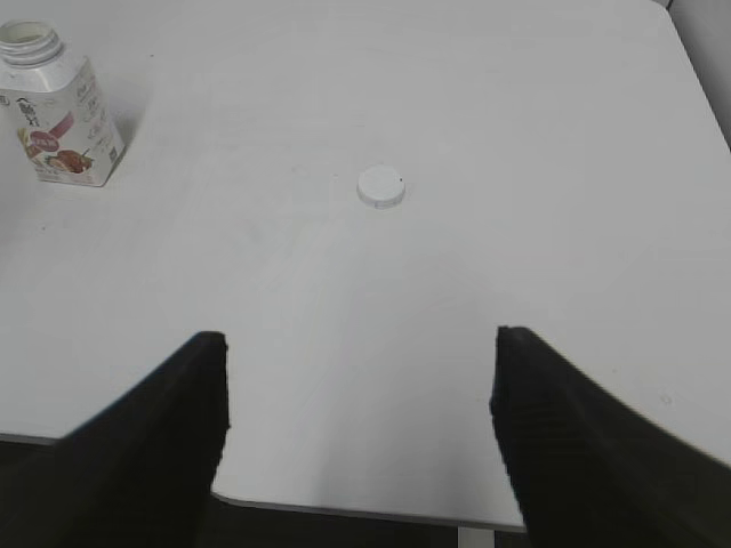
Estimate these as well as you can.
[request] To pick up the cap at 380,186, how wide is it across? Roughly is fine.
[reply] Maybe 4 centimeters.
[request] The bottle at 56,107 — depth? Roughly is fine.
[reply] Approximately 40 centimeters.
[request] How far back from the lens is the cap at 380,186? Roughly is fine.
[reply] It's about 46 centimeters away.
